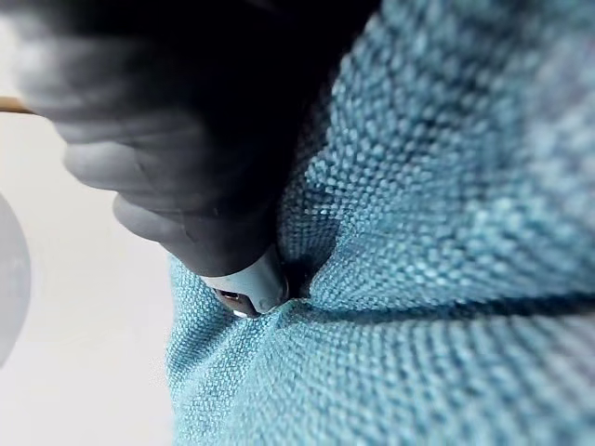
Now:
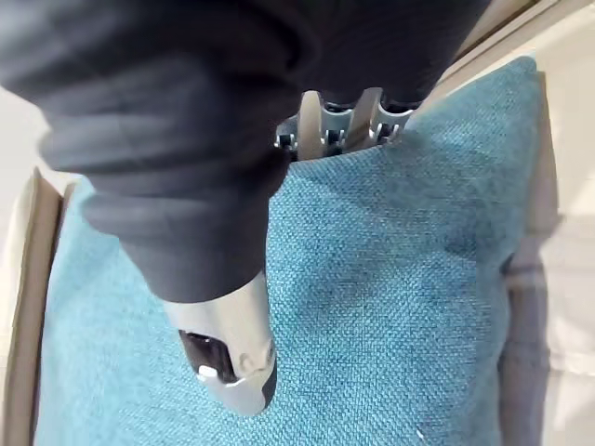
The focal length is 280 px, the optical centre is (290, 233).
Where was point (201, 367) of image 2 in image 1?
on the gripper
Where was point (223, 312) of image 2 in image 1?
moved
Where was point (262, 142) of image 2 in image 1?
on the gripper
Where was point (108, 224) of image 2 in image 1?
moved
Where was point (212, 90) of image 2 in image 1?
on the gripper
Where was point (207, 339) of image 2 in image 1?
on the gripper
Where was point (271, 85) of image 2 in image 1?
on the gripper
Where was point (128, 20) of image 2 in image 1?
on the gripper
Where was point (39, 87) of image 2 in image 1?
on the gripper
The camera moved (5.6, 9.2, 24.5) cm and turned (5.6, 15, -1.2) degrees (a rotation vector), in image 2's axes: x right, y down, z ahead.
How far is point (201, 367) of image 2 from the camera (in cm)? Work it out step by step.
Same point in image 1: it moves with the camera, so can't triangulate
Estimated depth ≈ 7.2 cm
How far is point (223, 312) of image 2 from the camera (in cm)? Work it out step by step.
Same point in image 1: it moved, so can't triangulate
Estimated depth ≈ 6.7 cm
